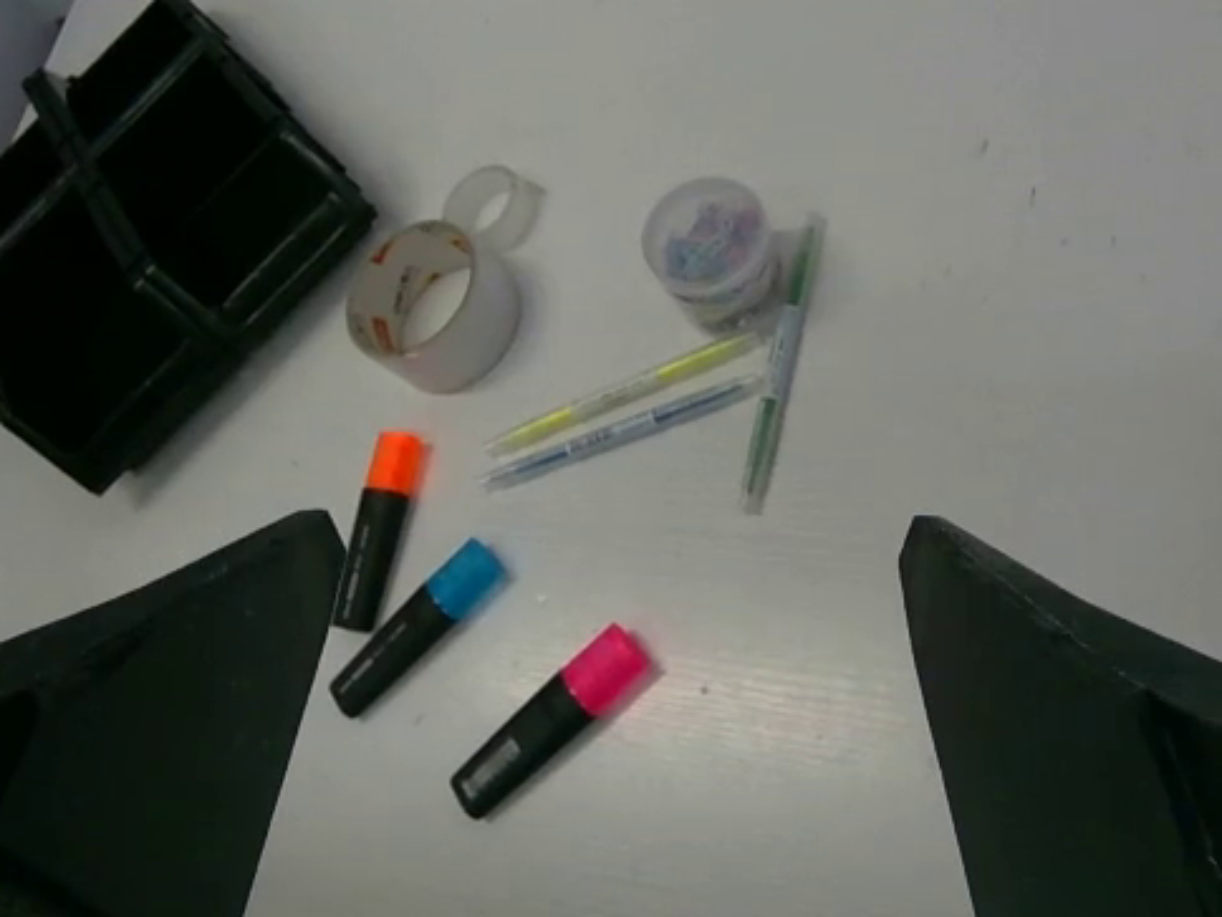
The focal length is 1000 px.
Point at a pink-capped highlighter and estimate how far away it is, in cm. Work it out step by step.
Pixel: (612, 663)
Opposite edges: (460, 802), (638, 641)
Apparent size = √((638 − 460)² + (802 − 641)²) = 240 px
Physical size ≈ 10.7 cm
Distance from the camera = focal length × physical size ÷ apparent size = 1000 × 10.7 ÷ 240 = 44.6 cm
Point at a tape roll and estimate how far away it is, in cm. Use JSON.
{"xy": [438, 251], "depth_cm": 55.9}
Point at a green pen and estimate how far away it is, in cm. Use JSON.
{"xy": [786, 347], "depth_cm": 46.5}
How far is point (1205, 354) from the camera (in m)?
0.393
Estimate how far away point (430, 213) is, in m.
0.604
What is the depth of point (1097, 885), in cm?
8.4
